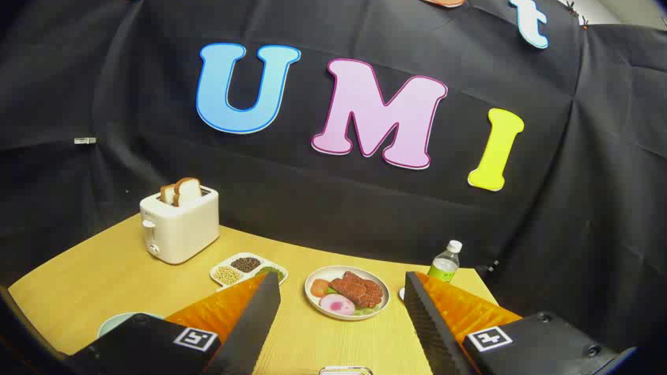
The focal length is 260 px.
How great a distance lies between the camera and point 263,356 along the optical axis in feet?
1.14

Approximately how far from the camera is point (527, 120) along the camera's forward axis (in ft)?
2.25

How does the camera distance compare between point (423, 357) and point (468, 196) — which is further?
point (468, 196)

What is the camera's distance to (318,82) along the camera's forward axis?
70.2 centimetres

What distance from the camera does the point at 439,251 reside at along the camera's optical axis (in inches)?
34.16

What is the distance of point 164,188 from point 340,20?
0.74 m

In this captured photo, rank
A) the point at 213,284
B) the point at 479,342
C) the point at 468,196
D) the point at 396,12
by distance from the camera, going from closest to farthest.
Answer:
the point at 479,342 < the point at 213,284 < the point at 396,12 < the point at 468,196

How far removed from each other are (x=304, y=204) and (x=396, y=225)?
12.42 inches

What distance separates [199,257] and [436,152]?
771 millimetres

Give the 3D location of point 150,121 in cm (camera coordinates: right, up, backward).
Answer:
(-68.2, 26.6, -75.6)

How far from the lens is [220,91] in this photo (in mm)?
715

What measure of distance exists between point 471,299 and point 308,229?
77.8 centimetres

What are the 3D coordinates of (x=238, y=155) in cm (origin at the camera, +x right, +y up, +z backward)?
(-30.5, 11.4, -78.8)

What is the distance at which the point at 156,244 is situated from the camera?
1.683 feet

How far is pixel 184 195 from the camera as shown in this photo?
1.907ft

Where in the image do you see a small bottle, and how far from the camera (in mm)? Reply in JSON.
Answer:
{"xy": [445, 262], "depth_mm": 490}

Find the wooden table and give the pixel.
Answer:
(96,282)

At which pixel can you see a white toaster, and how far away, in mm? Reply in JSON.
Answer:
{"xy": [180, 225], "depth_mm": 529}

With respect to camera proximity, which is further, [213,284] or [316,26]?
[316,26]

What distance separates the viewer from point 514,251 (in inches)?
33.29
